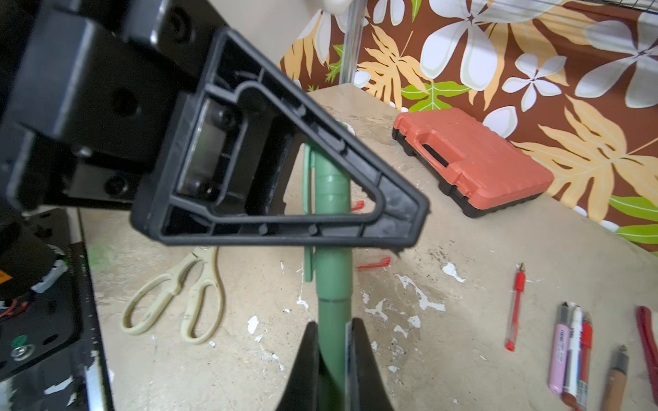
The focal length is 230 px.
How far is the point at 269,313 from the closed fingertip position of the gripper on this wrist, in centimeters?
20.0

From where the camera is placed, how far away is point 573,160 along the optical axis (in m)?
0.45

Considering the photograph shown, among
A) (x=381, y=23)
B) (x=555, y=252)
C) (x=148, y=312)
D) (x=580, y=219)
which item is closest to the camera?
(x=148, y=312)

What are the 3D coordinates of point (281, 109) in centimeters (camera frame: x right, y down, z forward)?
(-1.4, -2.7, 7.0)

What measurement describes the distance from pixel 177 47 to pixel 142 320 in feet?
0.96

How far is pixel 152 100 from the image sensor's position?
0.07 m

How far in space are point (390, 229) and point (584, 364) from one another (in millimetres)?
368

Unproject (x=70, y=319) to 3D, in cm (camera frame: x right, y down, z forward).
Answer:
(-26.8, 11.2, 24.0)

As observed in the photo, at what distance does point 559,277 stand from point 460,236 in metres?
0.14

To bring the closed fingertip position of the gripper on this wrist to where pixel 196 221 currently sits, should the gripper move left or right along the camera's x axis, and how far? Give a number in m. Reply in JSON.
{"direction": "left", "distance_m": 0.042}

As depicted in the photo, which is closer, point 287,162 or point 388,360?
point 287,162

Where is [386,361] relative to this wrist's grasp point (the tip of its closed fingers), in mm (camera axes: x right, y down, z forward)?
(64, 109, 156)

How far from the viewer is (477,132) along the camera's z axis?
496 mm

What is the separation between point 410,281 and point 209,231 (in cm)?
29.7

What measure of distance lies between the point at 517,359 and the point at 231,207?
0.35 metres

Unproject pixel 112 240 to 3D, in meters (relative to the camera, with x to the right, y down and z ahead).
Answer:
(-0.291, 0.046, 0.311)

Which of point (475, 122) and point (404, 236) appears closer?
point (404, 236)

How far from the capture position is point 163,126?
71 mm

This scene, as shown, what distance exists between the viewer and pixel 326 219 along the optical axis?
71 mm

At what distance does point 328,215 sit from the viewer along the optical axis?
71 millimetres

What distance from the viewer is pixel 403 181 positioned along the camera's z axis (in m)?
0.07

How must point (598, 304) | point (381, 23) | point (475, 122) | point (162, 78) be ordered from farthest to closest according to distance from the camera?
point (381, 23) > point (475, 122) > point (598, 304) > point (162, 78)

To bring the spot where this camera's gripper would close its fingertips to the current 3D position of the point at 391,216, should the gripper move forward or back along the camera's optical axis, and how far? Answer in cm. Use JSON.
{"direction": "back", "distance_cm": 2.5}

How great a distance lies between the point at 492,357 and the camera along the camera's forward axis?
0.860 ft

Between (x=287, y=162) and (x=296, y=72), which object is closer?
(x=287, y=162)

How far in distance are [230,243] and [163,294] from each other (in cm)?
26.1

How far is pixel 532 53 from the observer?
0.44 metres
